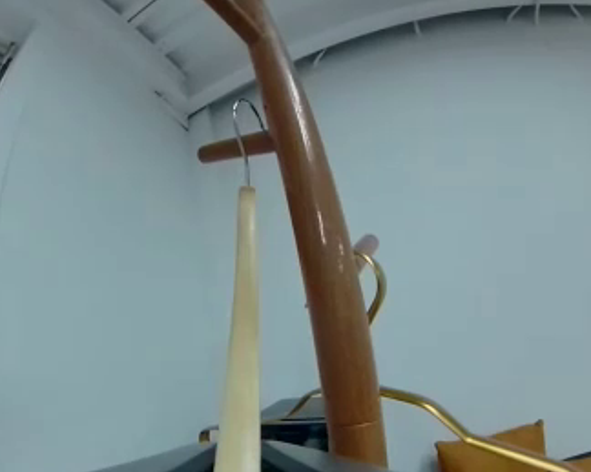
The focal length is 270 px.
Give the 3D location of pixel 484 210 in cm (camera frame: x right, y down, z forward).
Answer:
(75.4, -13.2, 106.7)

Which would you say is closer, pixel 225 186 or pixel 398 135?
pixel 398 135

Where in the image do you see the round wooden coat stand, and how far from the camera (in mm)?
(320,272), 164 mm

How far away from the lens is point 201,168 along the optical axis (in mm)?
1562

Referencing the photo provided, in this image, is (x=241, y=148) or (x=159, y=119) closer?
(x=241, y=148)

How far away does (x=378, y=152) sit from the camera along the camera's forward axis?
129.2cm

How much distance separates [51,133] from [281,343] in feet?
3.998

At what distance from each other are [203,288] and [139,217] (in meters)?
0.467

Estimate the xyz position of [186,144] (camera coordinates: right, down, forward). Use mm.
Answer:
(-617, -564, 1578)

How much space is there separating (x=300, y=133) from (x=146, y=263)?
0.979 m

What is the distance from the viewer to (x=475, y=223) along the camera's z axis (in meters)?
1.066

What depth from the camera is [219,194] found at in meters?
1.481

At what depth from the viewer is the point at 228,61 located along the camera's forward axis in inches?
60.85

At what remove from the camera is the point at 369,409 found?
0.134m

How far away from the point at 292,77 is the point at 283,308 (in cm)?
107.7

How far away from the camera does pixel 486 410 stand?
81.6cm

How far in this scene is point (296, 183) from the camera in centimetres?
18.8

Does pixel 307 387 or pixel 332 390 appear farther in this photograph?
pixel 307 387
